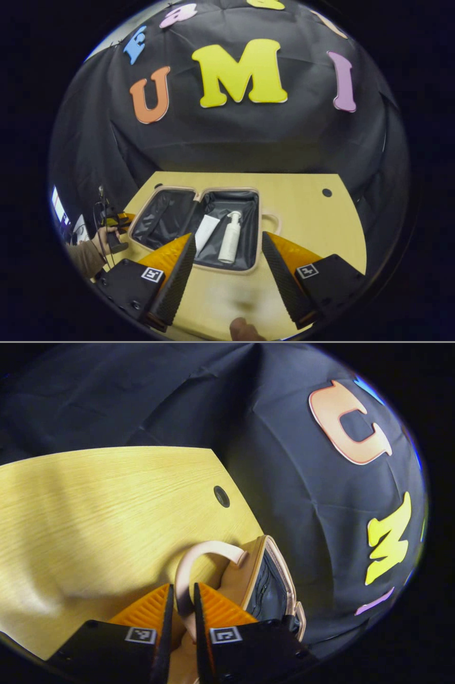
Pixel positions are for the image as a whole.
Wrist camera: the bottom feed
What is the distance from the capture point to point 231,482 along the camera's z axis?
1.402ft

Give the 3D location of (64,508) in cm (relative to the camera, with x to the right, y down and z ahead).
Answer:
(-11.5, -0.5, 7.3)

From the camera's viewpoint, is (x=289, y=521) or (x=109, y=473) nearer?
(x=109, y=473)

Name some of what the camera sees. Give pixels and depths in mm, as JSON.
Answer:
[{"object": "pinkish loop handle", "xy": [190, 557], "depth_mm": 140}]

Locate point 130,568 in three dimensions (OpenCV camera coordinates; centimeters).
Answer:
(-7.4, 5.1, 10.6)

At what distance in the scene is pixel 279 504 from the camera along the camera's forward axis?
0.429 metres

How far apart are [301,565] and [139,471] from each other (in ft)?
1.758

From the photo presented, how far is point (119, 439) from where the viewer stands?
0.351 metres

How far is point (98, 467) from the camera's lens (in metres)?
0.113

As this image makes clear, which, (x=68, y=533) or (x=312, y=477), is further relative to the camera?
(x=312, y=477)

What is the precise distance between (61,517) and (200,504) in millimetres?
190

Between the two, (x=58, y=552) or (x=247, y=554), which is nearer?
(x=58, y=552)

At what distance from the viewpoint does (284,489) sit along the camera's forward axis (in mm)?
408

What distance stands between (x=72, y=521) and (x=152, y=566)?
0.081m

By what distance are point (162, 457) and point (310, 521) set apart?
403mm

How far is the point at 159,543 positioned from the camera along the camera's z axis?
0.145m

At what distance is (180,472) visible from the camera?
0.234m

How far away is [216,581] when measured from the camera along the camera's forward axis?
0.616ft
